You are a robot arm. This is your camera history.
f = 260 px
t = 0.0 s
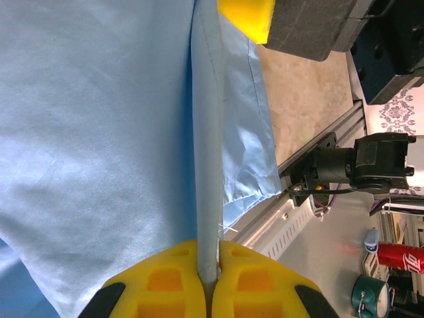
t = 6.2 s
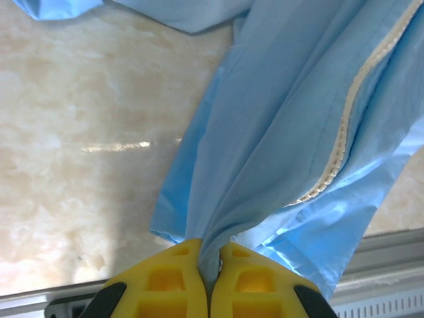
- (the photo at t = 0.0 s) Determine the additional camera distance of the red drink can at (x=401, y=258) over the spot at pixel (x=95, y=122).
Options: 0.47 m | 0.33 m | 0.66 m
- 0.47 m
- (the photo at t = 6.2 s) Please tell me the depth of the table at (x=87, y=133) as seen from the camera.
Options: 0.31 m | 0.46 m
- 0.31 m
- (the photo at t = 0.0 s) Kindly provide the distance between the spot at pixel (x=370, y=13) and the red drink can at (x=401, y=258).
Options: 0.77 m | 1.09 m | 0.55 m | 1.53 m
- 0.77 m
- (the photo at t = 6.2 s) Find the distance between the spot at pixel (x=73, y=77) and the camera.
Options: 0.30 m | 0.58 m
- 0.30 m
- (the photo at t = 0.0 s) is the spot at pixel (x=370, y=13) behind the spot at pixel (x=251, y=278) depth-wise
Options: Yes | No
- Yes
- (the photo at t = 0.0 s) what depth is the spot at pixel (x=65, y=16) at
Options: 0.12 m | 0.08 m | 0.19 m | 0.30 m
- 0.19 m
